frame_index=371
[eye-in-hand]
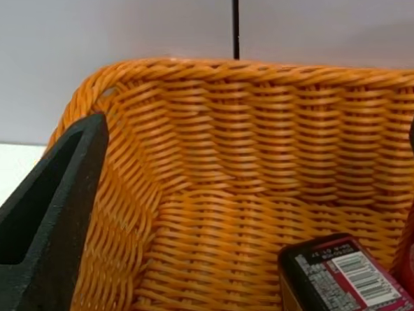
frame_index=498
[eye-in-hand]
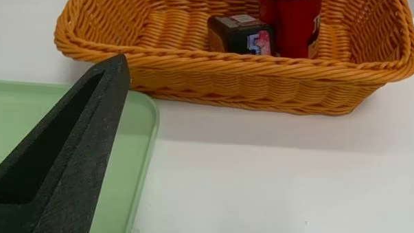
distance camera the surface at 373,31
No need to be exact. ~16 in
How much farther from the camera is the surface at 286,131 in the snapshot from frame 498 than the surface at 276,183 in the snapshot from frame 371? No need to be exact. 5 in
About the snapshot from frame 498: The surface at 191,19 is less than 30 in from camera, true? Yes
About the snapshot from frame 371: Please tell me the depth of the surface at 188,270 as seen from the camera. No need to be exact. ~10 in
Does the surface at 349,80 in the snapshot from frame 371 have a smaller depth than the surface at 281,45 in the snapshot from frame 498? Yes
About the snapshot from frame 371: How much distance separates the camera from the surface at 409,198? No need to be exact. ~10 in
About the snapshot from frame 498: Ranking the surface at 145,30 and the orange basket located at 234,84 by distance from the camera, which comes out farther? The surface at 145,30
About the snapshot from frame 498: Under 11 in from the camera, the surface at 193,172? No
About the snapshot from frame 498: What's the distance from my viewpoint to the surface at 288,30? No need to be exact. ~15 in
